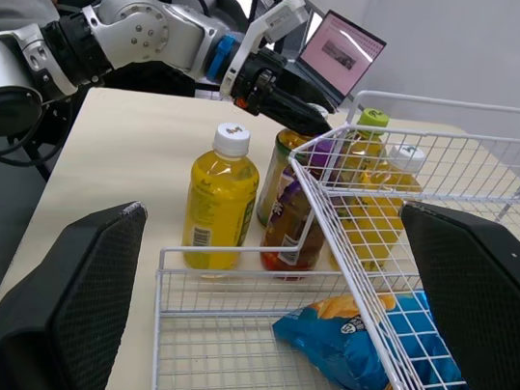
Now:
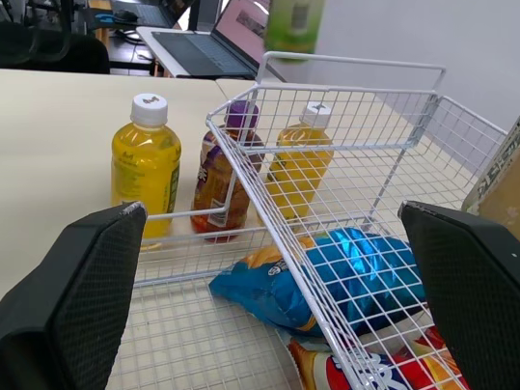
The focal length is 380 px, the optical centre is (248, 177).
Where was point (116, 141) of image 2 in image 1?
[195, 168]
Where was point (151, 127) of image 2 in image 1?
[232, 157]
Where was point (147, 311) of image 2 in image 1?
[207, 344]
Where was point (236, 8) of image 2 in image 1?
[323, 37]
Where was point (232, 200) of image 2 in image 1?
[307, 239]
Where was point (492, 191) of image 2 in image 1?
out of view
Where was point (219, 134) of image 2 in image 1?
[301, 172]
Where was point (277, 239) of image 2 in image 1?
[360, 304]
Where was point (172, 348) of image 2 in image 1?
[228, 388]
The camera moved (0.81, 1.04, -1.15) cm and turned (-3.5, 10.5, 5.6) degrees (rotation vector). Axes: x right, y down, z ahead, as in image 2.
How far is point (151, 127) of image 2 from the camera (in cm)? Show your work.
Same point in image 1: (232, 157)
Lens distortion: small
With the camera's turn undone = (232, 157) rotated by (3.5, -10.5, -5.6) degrees = (158, 138)
Parallax in y = 138 − 127 = 11 px
Pixels from centre = 138 − 177 = -39 px
Depth = (focal length × move down − pixels from centre × move ahead) ÷ parallax = (380 × 1.04 − (-39) × (-1.15)) ÷ 11 = (395.2 − 44.85) ÷ 11 = 350.35 ÷ 11 = 31.9 cm
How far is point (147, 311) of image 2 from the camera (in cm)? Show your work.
Same point in image 1: (207, 344)
Lens distortion: small
With the camera's turn undone = (207, 344) rotated by (3.5, -10.5, -5.6) degrees = (152, 329)
Parallax in y = 329 − 311 = 18 px
Pixels from centre = 329 − 177 = 152 px
Depth = (focal length × move down − pixels from centre × move ahead) ÷ parallax = (380 × 1.04 − 152 × (-1.15)) ÷ 18 = (395.2 − (-174.8)) ÷ 18 = 570 ÷ 18 = 31.7 cm
